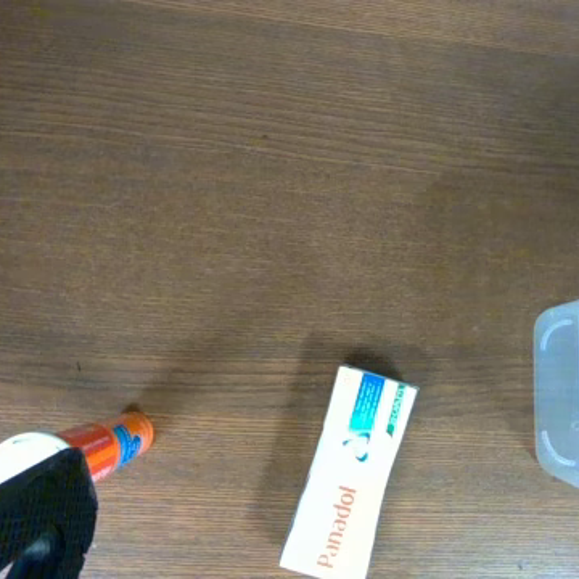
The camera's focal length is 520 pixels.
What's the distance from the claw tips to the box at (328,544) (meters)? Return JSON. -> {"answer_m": 0.234}
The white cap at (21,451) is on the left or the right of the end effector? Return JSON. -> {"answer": "left"}
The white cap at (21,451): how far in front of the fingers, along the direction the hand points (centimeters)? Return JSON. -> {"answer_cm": 7.4}
